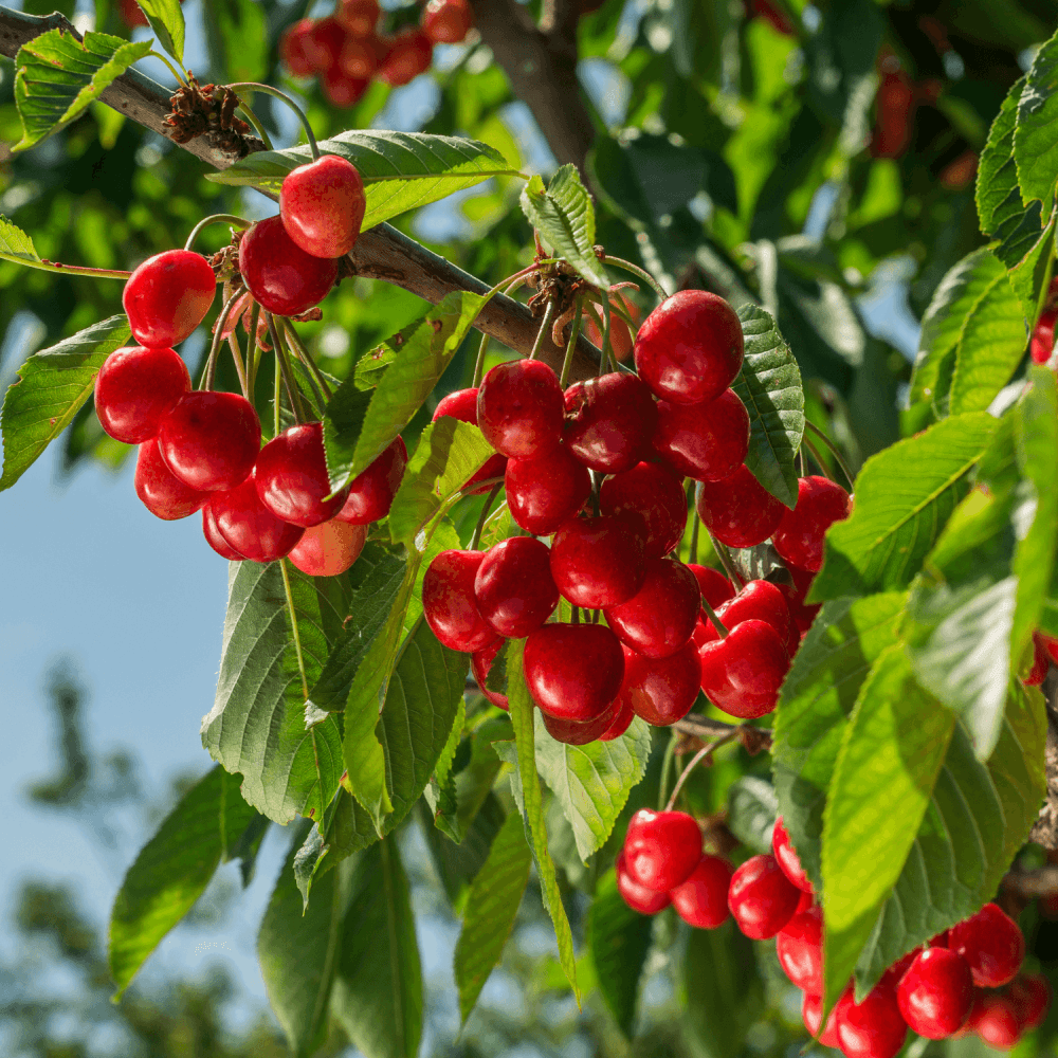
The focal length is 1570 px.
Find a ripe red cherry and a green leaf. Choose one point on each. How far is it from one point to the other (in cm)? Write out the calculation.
Ripe red cherry: pixel (690, 347), depth ≈ 32.2 cm
Green leaf: pixel (382, 167), depth ≈ 33.4 cm
Gap across the image ≈ 7.6 cm
Depth gap = 33.4 - 32.2 = 1.2 cm
Straight-line distance = √(gap across the image² + depth gap²) = √(7.6² + 1.2²) = 7.7 cm
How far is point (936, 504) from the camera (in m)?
0.29
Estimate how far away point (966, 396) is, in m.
0.35
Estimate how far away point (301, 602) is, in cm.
39.8
